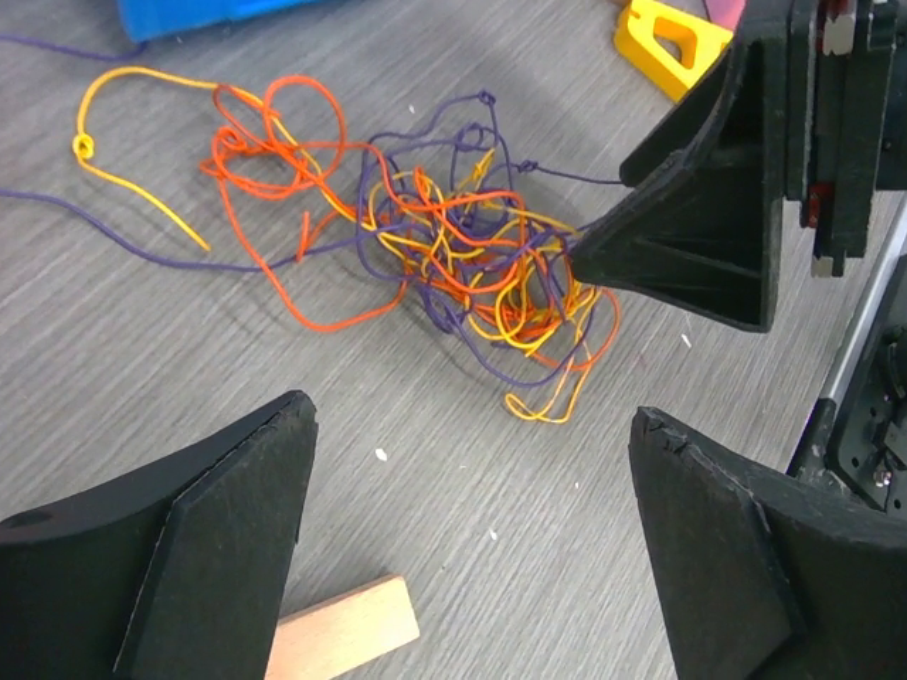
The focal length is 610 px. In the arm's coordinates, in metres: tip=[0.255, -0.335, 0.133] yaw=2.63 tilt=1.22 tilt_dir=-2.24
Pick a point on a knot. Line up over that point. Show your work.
Knot: pixel (84, 142)
Spot straight below the gripper: (361, 469)
Offset right in the picture ≈ -0.121 m
Offset up in the picture ≈ 0.122 m
Picture right, in the arm's axes = (cos(yaw), sin(yaw)) = (cos(2.63), sin(2.63)) = (-0.872, 0.490)
Picture up, in the arm's axes = (-sin(yaw), cos(yaw)) = (-0.490, -0.872)
Move = offset right × picture right + offset up × picture up = -0.121 × (-0.872, 0.490) + 0.122 × (-0.490, -0.872) = (0.046, -0.166) m
New position = tip + move = (0.255, -0.335) + (0.046, -0.166) = (0.301, -0.501) m
Length of the move = √(0.046² + (-0.166)²) = 0.172 m
Lined up before the move (within 0.02 m)? 0.172 ≥ 0.02, so no
